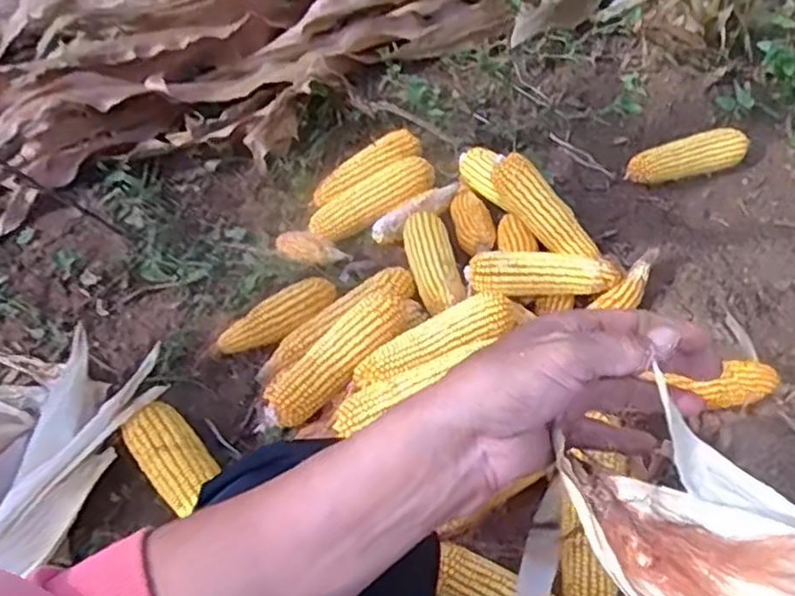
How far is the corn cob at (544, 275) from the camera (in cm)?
87.2
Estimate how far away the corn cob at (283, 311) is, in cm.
87.7
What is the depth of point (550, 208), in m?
0.897
